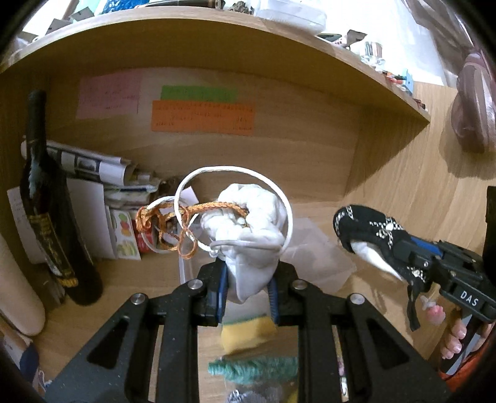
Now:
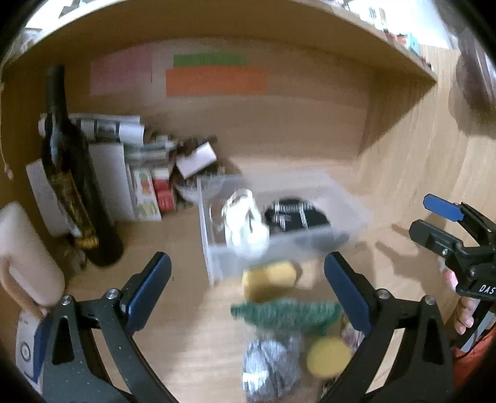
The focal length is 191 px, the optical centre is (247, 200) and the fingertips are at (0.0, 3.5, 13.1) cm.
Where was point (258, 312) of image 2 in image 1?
[236, 368]
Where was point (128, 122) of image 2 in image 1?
[109, 161]
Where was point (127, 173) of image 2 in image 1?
[107, 212]
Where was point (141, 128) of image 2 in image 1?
[122, 168]
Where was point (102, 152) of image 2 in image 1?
[81, 188]
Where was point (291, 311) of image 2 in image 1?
[268, 365]
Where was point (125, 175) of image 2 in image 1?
[104, 214]
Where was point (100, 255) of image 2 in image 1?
[79, 291]
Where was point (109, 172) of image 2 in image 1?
[88, 210]
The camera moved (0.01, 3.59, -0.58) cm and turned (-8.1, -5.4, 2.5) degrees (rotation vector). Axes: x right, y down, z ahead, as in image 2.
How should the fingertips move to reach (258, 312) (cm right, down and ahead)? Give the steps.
In image 1: (236, 368)
Lens distortion: too large to triangulate
Estimated depth ~ 14.1 cm
Right of the camera ~ 0.9 cm
Down from the camera ~ 9.5 cm
From the fingertips = (right, down, depth) - fingertips = (0.9, 9.5, 14.1) - (0.0, 3.5, 13.1) = (0.9, 6.0, 1.0) cm
Would closing now pinch that exact spot? no
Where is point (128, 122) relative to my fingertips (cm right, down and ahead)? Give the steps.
In image 1: (109, 161)
Lens distortion: too large to triangulate
Estimated depth ~ 21.4 cm
Right of the camera ~ -16.8 cm
Down from the camera ~ -11.0 cm
From the fingertips = (right, down, depth) - fingertips = (-16.8, -11.0, 21.4) - (0.0, 3.5, 13.1) = (-16.8, -14.5, 8.3) cm
Would closing now pinch that exact spot? no
